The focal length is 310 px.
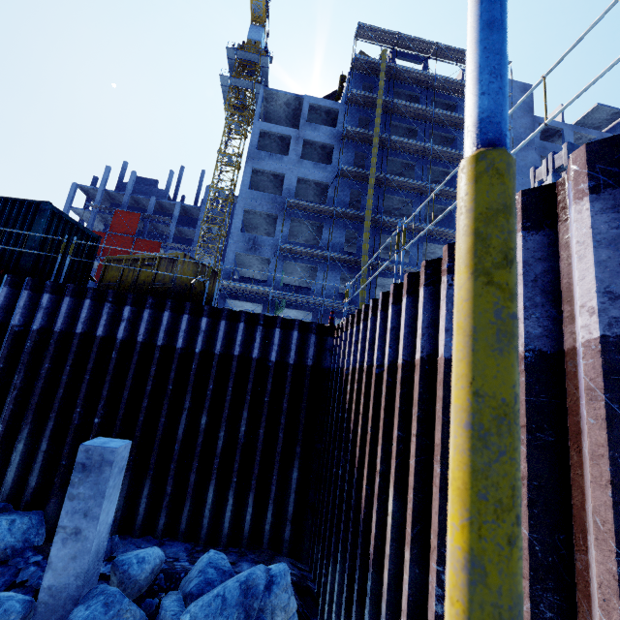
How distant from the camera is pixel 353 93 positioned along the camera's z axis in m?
28.4

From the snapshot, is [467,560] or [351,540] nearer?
[467,560]

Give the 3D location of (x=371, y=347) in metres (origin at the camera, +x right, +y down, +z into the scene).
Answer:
(1.10, 0.67, 5.54)

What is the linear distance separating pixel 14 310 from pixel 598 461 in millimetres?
11089

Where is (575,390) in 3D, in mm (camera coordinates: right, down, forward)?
(1608, 489, 1874)

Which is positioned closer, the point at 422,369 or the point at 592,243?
the point at 592,243

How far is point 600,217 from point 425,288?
2.01 metres

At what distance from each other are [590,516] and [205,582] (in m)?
5.78

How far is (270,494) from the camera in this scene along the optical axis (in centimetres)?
775

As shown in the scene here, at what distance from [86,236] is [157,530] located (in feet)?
32.3

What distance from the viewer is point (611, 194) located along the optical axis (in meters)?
1.77

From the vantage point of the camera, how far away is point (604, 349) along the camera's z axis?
1.62 metres

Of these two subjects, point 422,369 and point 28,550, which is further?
point 28,550

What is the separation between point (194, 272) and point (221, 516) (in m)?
6.89

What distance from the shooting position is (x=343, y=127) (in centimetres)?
2889

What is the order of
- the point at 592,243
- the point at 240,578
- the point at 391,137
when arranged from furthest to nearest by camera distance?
the point at 391,137 → the point at 240,578 → the point at 592,243

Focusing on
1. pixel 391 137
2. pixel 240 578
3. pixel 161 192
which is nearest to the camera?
pixel 240 578

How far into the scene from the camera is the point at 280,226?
26312mm

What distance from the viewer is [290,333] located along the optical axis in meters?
8.71

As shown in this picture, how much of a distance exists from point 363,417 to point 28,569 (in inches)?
274

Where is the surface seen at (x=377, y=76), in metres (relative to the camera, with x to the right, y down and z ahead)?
(6.67, -23.17, 30.70)

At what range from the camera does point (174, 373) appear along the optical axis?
26.3 feet

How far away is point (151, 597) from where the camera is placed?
539cm
